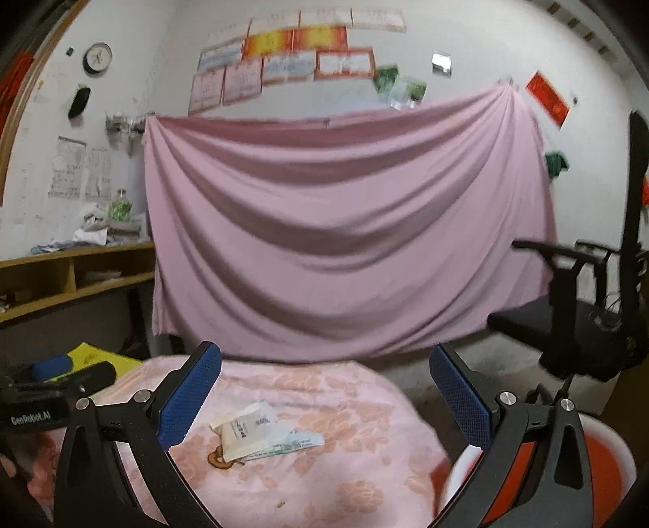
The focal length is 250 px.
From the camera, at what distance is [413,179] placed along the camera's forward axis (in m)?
0.860

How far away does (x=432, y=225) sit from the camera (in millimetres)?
887

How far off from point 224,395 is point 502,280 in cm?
108.6

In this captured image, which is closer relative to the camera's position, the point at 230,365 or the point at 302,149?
the point at 230,365

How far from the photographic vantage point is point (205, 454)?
0.161 meters

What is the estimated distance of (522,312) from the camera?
50.6cm

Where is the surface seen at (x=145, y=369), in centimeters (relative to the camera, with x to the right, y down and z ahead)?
(-26.5, 14.8, 28.6)

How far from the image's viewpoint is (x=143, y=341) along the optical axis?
112.4 centimetres

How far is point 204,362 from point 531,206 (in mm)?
1272

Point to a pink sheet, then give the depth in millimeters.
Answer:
(345, 236), 892 millimeters

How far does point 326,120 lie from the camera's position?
33.39 inches

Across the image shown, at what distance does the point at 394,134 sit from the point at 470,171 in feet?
1.133

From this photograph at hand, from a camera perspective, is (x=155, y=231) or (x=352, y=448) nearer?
(x=352, y=448)

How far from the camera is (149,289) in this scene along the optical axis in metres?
1.078

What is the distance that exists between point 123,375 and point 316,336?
2.470 feet

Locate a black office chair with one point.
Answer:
(576,321)

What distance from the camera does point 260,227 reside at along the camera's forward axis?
922mm

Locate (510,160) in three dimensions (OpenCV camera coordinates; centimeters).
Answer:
(84.2, -49.3, 78.7)

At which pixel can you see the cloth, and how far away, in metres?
[325,479], 0.144 metres

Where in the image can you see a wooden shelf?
(77, 268)

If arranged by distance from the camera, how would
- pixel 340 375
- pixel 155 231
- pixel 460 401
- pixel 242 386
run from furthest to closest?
1. pixel 155 231
2. pixel 340 375
3. pixel 242 386
4. pixel 460 401
